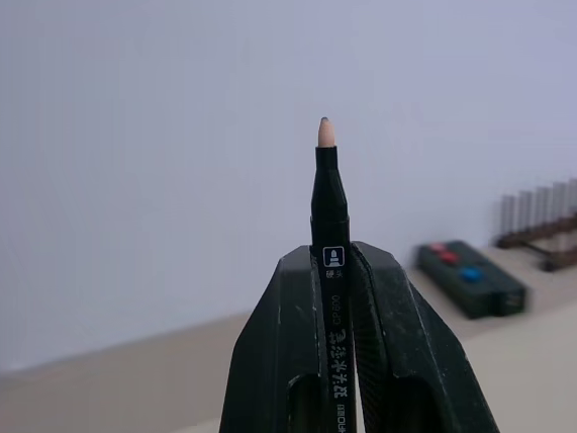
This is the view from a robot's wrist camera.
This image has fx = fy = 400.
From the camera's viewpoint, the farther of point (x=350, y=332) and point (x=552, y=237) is point (x=552, y=237).
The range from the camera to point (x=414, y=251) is 67.7 cm.
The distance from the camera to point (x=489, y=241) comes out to 71.5 cm.
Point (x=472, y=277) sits 54.9 cm from the camera.
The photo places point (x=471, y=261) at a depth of 59.3 cm.
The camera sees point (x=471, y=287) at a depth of 53.5 cm.
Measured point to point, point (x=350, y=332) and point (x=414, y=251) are 61.9 cm apart.
